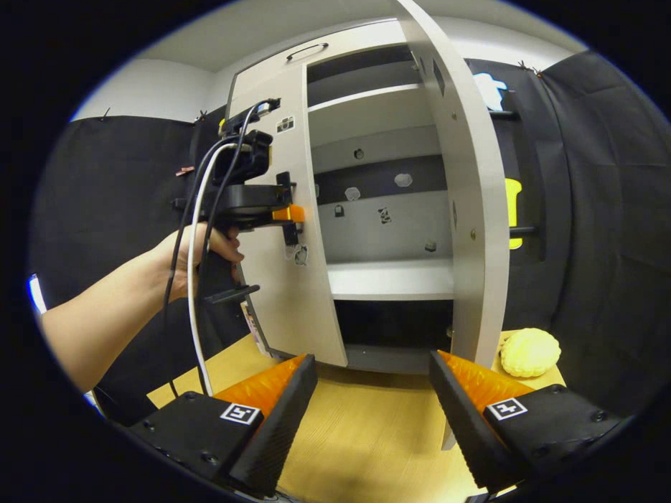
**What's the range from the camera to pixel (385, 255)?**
25.5 inches

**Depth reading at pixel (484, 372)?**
3.5 inches

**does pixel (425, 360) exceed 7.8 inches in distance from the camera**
yes

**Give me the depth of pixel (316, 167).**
26.5 inches

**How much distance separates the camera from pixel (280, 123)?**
15.4 inches

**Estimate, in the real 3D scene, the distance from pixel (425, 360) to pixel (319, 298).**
11.3 inches

